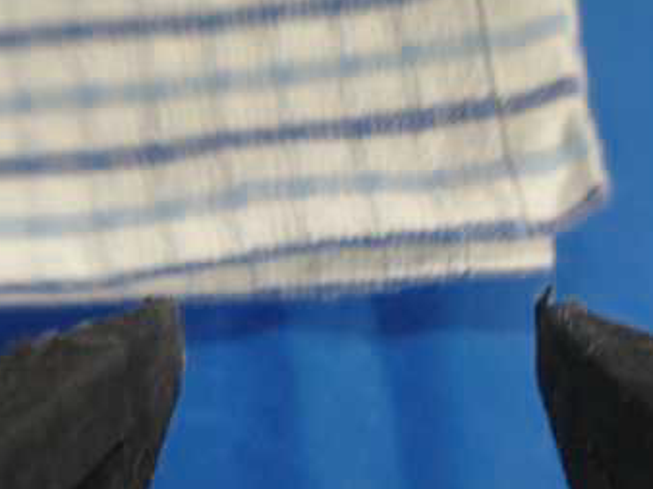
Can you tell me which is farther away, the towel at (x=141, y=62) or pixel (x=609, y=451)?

The towel at (x=141, y=62).

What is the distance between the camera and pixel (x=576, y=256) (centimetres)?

24.4cm.

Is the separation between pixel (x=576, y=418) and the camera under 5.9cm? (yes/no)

No.

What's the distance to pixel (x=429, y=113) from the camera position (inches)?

9.5in.

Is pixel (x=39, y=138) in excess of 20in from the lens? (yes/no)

No.

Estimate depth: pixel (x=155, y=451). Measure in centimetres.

15.2cm.

